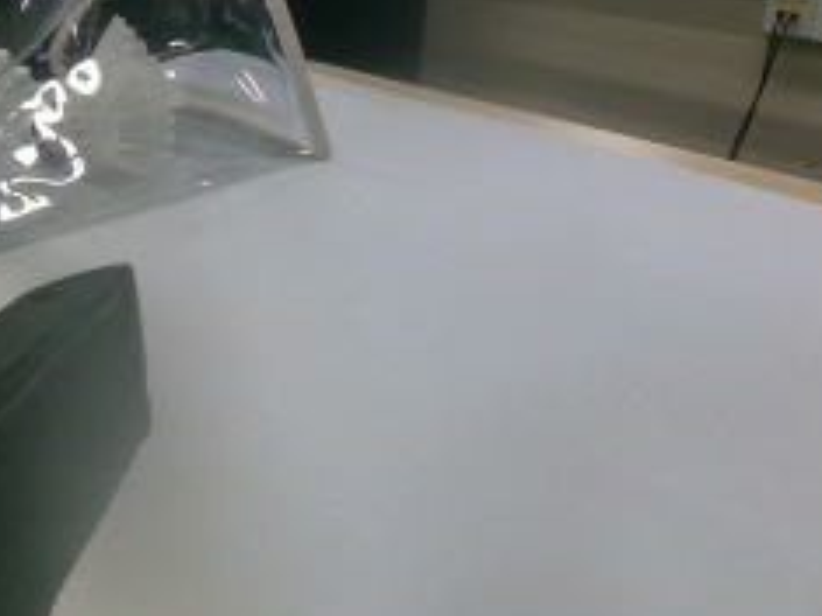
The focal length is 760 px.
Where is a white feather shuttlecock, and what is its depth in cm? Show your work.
Position in the image: (110, 127)
Edges: (70, 70), (168, 153)
Span in the image = √((168 - 70)² + (153 - 70)²) = 128 px
Physical span ≈ 6.3 cm
Distance = focal length × physical span / span in the image = 760 × 6.3 / 128 = 37.4 cm
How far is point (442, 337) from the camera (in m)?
0.283
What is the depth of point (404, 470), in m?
0.218
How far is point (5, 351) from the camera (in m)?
0.064
